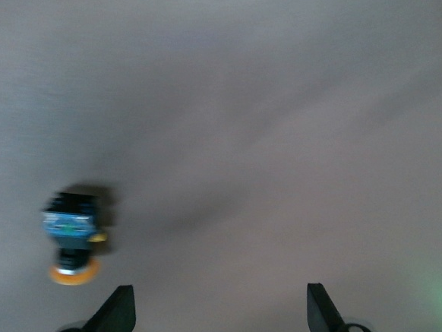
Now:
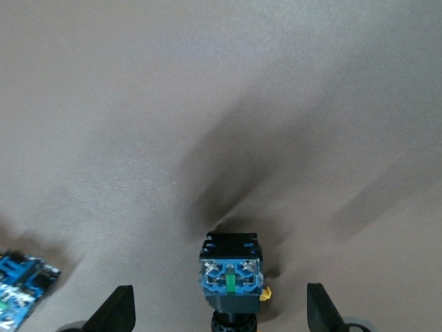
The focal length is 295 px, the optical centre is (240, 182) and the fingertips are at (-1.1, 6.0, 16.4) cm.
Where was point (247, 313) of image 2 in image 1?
[82, 249]
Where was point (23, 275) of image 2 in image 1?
out of view
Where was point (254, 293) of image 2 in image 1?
[85, 237]
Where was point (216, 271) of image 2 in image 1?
[58, 221]
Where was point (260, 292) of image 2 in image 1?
[91, 237]
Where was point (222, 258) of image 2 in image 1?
[60, 213]
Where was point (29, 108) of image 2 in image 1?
out of view
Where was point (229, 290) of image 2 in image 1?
[67, 234]
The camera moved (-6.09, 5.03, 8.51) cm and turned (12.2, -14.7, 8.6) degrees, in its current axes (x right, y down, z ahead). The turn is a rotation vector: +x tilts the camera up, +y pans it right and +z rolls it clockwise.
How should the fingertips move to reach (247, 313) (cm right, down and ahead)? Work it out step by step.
Match in image 1: (82, 249)
Lens distortion: small
Without the rotation = (82, 249) rotated by (-12.2, 14.7, -8.6) degrees = (177, 327)
Shift in x = 177 − 247 = -70 px
Pixels from centre = 177 − 240 = -63 px
Depth = (focal length × move right − pixels from centre × move ahead) ÷ shift = (295 × (-6.09) − (-63) × 8.51) ÷ (-70) = (-1796.55 − (-536.13)) ÷ (-70) = -1260.42 ÷ (-70) = 18.0 cm
Right of the camera = (x − centre x) × depth ÷ focal length = (247 − 240) × 18.0 ÷ 295 = 0.4 cm
Down from the camera = (y − centre y) × depth ÷ focal length = (313 − 182) × 18.0 ÷ 295 = 8.0 cm
From the fingertips = (right, down, depth) − fingertips = (0.4, 8.0, 18.0) − (-1.1, 6.0, 16.4) = (1.5, 2.0, 1.6) cm
Between the fingers? no
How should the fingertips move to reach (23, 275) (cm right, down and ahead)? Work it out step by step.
Match in image 1: out of view, so can't triangulate
Depth by eye ≈ 18.4 cm
Right of the camera ≈ -13.7 cm
Down from the camera ≈ 5.9 cm
From the fingertips = (right, down, depth) − fingertips = (-13.7, 5.9, 18.4) − (-1.1, 6.0, 16.4) = (-12.6, -0.1, 2.0) cm
Between the fingers? no
